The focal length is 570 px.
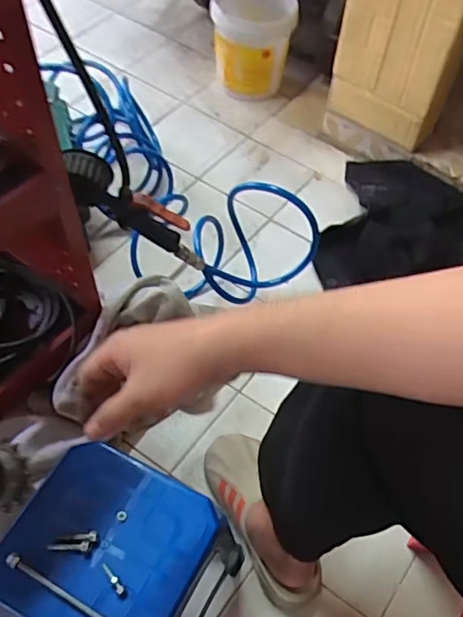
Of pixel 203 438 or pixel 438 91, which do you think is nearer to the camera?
pixel 203 438

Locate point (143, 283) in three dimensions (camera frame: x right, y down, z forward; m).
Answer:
(-0.157, -0.035, 1.042)

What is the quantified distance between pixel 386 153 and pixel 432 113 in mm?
134

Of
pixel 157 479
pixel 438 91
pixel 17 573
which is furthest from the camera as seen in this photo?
pixel 438 91

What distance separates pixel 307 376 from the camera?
16.28 inches

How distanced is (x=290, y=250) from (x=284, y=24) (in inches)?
22.06

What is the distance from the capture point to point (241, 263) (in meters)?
1.224

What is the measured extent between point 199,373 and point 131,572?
0.316m

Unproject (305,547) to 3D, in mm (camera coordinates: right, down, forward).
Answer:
(96, 314, 698)

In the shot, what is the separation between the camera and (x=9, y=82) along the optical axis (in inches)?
27.85

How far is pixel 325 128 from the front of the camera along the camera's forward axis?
1.532 meters

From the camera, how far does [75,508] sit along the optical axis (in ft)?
2.086

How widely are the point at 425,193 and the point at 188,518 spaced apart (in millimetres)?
1023

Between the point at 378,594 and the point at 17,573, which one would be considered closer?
the point at 17,573

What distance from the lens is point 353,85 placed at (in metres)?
1.405

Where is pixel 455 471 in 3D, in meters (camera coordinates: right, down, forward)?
(0.183, 0.136, 0.446)

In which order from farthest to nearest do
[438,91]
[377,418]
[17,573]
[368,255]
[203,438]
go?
[438,91], [368,255], [203,438], [17,573], [377,418]

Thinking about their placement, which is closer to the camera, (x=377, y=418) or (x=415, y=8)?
(x=377, y=418)

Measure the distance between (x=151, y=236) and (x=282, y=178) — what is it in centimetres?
61.7

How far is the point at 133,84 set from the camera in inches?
63.60

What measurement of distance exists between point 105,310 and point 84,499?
1.292ft

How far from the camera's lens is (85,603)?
22.50 inches

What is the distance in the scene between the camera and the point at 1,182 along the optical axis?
0.771 metres
